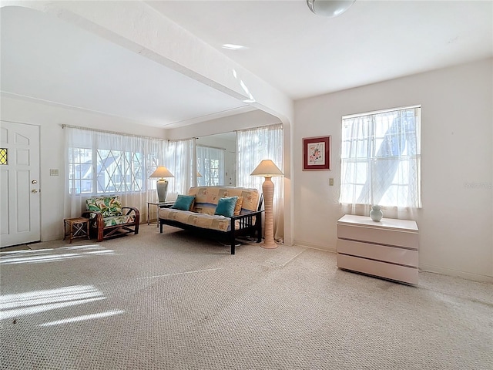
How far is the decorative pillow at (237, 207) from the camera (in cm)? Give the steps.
Opposite edges: (240, 196), (236, 216)
Real size ~ 34.7 cm
Size in the image = sqrt((240 - 236)**2 + (216 - 196)**2) = 20 px
Focal length ~ 220 px
Distance = focal length * real size / size in the image = 220 * 34.7 / 20 = 381.7 cm
